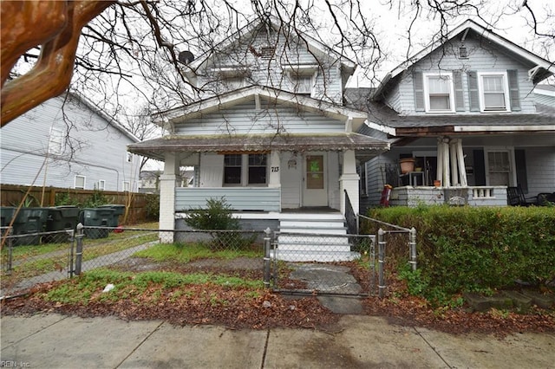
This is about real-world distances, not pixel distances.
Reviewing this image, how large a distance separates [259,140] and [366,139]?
320 cm

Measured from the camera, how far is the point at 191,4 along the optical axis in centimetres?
491

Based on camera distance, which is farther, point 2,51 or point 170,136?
point 170,136

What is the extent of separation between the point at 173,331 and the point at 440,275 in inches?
152

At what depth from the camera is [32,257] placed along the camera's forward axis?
6488mm

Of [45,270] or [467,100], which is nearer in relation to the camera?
[45,270]

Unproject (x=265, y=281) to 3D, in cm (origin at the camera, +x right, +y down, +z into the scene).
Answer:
(-19, 159, 438)

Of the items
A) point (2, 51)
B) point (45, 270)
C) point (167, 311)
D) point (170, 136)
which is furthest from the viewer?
point (170, 136)

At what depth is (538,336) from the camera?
10.6 feet

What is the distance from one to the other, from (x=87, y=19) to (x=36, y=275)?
549cm

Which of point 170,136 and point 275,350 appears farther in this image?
point 170,136

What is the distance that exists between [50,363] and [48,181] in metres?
16.4

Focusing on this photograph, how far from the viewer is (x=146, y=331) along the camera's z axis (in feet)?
10.6

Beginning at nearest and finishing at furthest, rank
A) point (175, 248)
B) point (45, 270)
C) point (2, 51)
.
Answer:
point (2, 51)
point (45, 270)
point (175, 248)

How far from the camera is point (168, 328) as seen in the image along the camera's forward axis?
330 centimetres

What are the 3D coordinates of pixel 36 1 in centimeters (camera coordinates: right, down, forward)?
(-124, -95, 139)

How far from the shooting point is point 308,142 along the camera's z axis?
7.88 m

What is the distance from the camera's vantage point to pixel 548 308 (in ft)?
12.3

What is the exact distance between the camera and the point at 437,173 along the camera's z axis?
9.59 m

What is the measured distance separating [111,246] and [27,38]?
8091mm

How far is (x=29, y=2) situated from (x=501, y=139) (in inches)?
500

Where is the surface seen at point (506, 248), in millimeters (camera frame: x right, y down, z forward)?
(3300, 920, 3887)

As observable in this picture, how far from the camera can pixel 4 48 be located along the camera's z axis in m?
1.35
